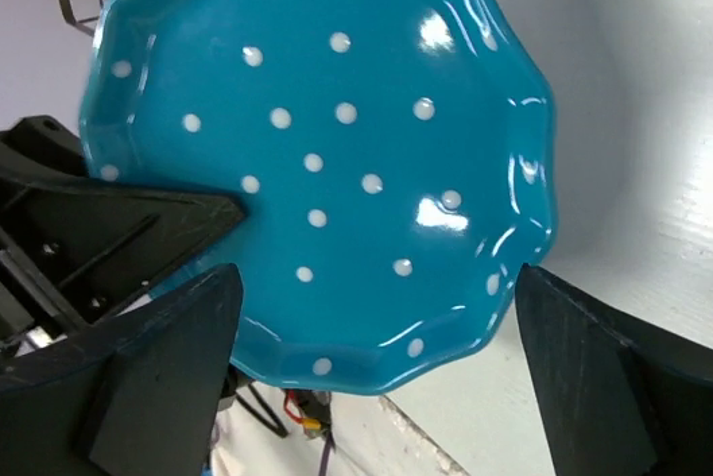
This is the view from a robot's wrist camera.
Input: am I lined up on the plate at pixel <328, 138> to within 4 cm
Return a boolean.
Output: True
